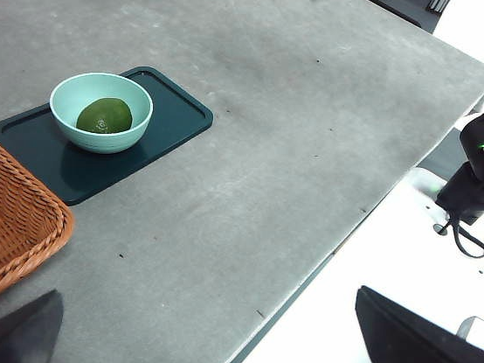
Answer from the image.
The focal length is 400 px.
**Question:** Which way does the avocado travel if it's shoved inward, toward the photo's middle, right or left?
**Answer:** right

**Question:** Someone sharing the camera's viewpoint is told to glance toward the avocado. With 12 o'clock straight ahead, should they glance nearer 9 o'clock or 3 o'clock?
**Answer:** 9 o'clock

